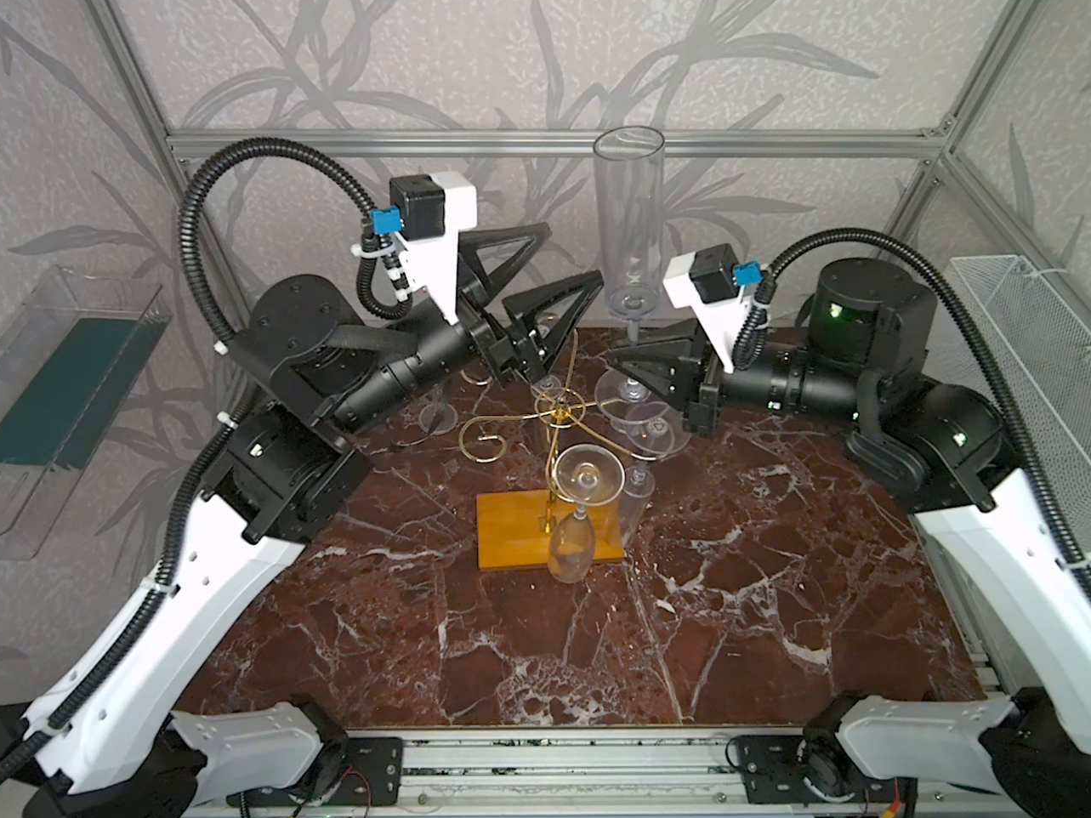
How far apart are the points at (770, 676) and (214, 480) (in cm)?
75.6
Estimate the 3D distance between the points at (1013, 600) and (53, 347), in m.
0.971
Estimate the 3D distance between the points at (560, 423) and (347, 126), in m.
0.603
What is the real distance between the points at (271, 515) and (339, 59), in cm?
75.0
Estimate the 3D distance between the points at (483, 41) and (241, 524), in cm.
75.2
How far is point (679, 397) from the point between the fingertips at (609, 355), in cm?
7.1
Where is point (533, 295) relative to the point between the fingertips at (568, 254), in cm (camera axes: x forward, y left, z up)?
-5.6, 2.7, -3.8
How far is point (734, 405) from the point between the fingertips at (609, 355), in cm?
11.3
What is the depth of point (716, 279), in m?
0.430
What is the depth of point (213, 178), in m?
0.330
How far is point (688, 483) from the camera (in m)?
1.013
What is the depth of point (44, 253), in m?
0.754
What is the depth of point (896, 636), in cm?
86.4
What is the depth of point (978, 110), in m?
0.911
